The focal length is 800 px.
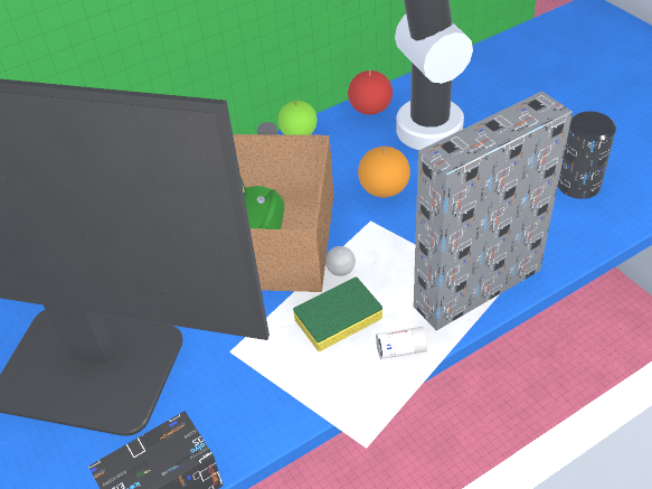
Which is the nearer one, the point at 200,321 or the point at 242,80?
the point at 200,321

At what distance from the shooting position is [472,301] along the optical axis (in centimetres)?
107.0

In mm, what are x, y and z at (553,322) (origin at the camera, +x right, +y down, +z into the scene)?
(523, 180, 1838)

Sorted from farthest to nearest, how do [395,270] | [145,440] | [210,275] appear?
[395,270] > [145,440] > [210,275]

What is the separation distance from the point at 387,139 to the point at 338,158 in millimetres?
94

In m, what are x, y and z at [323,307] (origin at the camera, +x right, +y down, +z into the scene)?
(-0.003, 0.084, 1.070)

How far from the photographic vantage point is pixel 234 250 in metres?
0.80

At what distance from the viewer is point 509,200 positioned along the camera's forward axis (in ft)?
3.17

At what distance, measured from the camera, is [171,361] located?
3.429 ft

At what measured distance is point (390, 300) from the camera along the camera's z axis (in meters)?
1.10

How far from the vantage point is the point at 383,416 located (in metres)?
0.98

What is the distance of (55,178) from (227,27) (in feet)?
2.28

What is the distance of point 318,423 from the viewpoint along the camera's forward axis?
97.9 centimetres

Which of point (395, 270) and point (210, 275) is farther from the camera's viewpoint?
point (395, 270)

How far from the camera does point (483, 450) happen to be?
64.07 inches

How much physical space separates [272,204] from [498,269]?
318 mm

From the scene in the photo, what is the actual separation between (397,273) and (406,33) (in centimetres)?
37.3
